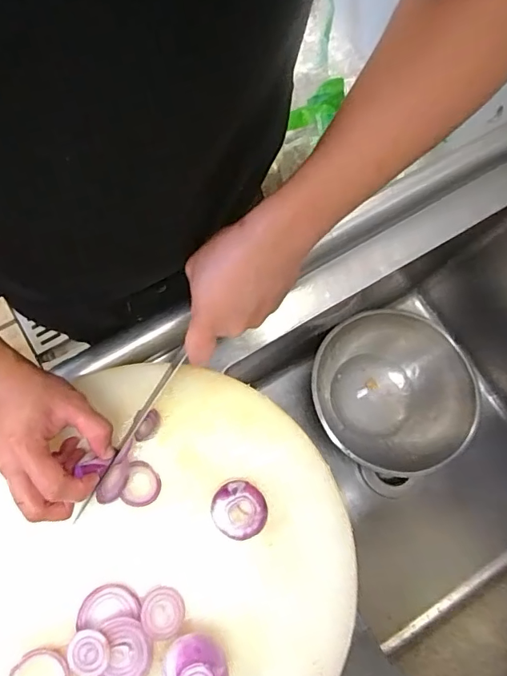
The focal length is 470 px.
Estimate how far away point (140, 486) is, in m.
0.44
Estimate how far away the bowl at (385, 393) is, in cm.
83.3
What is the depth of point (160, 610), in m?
0.41
